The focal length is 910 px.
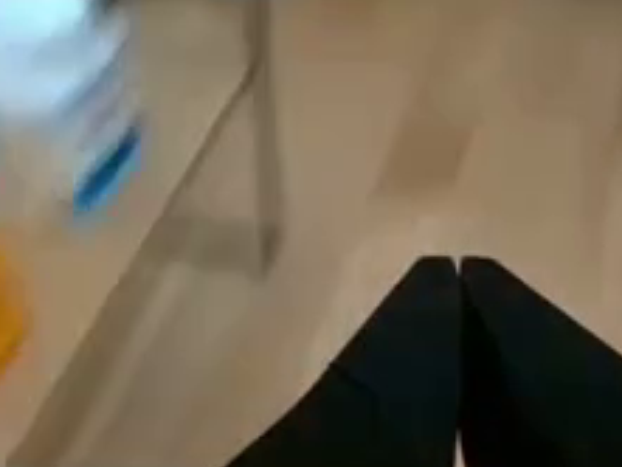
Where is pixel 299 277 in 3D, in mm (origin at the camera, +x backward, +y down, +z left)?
(-512, 23, 5)

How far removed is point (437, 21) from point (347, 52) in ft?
0.252

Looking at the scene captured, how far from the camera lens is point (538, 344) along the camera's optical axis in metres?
0.081

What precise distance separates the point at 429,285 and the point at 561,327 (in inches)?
0.67

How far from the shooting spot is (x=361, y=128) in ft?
1.930

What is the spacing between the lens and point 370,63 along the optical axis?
2.073ft

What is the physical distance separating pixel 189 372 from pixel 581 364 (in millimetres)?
409

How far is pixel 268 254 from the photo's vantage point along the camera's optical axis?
52.3cm

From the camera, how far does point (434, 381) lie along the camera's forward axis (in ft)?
0.244

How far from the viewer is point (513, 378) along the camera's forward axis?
0.076 metres

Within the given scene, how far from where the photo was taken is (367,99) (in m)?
0.607

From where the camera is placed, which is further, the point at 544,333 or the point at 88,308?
the point at 88,308

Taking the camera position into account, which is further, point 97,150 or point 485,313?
point 97,150

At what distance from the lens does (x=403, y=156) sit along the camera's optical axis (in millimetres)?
572

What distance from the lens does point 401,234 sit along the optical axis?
0.530 metres

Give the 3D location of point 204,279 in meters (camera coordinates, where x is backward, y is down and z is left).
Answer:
(-0.512, 0.025, 0.058)

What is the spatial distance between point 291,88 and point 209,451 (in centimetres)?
26.4

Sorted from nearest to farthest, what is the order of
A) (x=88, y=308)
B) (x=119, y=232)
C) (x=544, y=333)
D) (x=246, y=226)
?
(x=544, y=333), (x=88, y=308), (x=119, y=232), (x=246, y=226)

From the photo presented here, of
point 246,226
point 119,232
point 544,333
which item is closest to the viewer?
point 544,333

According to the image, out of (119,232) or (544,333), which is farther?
(119,232)

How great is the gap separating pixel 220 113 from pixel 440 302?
303 millimetres

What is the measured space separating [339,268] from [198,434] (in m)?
0.121

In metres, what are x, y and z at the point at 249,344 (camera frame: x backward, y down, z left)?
(-0.484, 0.057, 0.031)
